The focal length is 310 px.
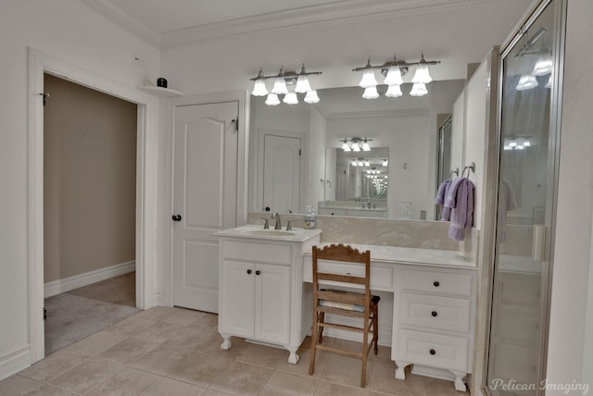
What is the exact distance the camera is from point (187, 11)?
8.91 ft

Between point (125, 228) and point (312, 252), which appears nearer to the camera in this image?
point (312, 252)

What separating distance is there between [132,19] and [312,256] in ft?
8.64

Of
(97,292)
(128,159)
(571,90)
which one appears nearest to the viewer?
(571,90)

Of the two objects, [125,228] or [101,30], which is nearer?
[101,30]

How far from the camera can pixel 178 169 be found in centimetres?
317

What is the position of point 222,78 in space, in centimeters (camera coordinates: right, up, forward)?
(-71, 115, 301)

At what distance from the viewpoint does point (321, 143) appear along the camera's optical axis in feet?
9.22

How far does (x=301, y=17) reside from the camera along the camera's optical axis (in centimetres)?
266

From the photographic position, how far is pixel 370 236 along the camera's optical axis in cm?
262

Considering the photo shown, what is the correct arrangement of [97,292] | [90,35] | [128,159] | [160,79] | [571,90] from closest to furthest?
[571,90]
[90,35]
[160,79]
[97,292]
[128,159]

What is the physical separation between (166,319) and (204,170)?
1453 millimetres

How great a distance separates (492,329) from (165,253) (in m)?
2.87

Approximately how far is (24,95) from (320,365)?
272cm

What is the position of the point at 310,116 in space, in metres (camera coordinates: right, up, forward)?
(0.13, 0.74, 2.84)

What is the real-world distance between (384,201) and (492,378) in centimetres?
137

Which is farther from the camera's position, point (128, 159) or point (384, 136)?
point (128, 159)

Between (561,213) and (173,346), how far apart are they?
258cm

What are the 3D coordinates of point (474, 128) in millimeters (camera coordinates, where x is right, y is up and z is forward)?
(1177, 462, 2072)

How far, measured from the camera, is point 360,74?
2633mm

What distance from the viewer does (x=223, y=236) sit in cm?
241

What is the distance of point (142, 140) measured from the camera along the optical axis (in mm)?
3072

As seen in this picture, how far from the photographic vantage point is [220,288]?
246cm
